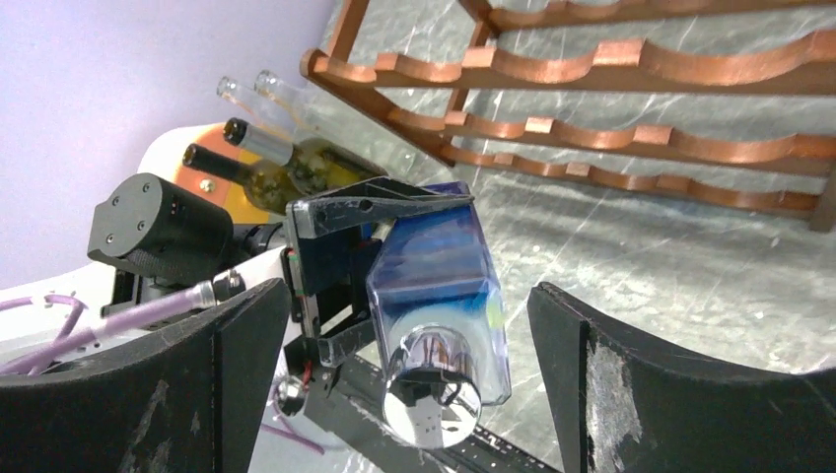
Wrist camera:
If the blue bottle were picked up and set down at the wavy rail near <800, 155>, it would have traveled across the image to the right.
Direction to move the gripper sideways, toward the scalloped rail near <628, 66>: right.
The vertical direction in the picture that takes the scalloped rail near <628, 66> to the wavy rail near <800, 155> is down.
